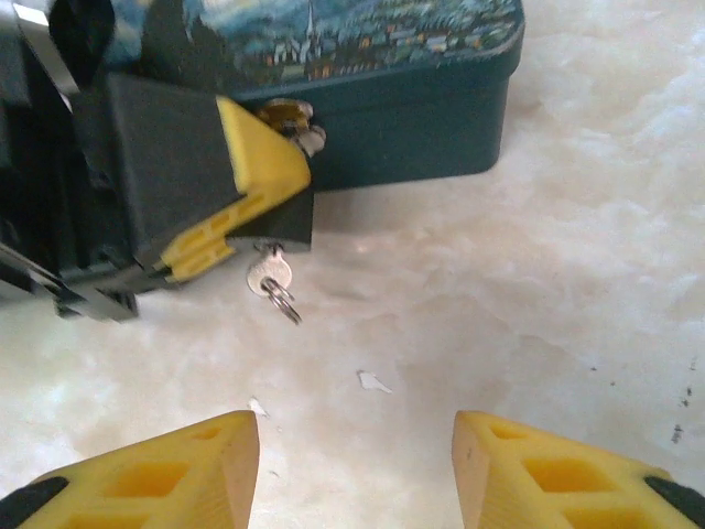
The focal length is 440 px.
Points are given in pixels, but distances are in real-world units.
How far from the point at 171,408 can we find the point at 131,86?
139mm

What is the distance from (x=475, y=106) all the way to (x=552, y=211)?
6.3 cm

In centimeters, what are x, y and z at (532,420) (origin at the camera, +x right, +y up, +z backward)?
(6.9, -5.8, -16.6)

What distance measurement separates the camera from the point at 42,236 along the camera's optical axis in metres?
0.13

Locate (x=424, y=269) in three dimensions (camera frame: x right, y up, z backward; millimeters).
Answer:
(33, 0, -197)

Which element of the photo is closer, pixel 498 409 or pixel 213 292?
pixel 498 409

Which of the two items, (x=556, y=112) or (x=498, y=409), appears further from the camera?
(x=556, y=112)

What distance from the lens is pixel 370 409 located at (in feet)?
0.59

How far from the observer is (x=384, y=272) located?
0.20 meters

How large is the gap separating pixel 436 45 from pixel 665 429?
0.16 meters

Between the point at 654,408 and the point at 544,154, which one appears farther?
the point at 544,154

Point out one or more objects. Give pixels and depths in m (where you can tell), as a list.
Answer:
- dark padlock (284, 225): 0.164 m
- blue painted tin (419, 110): 0.167 m
- key (268, 273)

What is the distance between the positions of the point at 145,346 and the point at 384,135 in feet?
0.51

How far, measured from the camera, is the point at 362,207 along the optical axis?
0.22 meters

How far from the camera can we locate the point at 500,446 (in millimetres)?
73

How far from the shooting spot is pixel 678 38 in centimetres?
21.0

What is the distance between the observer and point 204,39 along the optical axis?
6.76 inches

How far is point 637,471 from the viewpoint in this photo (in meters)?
0.07
